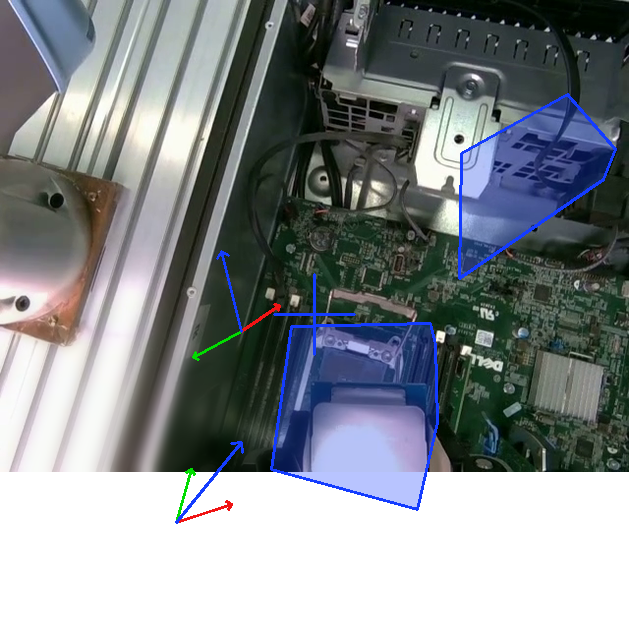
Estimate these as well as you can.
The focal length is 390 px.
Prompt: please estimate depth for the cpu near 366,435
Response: 14.5 cm

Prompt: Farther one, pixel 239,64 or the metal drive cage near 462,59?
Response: the metal drive cage near 462,59

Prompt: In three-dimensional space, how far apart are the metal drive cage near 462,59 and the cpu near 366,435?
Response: 23.4 cm

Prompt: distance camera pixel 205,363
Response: 25.0 cm

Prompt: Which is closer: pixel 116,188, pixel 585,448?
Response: pixel 585,448

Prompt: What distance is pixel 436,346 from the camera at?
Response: 30.5 cm

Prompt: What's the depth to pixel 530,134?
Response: 25.4 cm

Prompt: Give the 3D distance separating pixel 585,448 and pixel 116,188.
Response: 44.8 cm

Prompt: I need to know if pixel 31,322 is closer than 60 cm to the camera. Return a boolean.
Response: true

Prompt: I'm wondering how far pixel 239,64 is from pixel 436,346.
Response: 24.4 cm

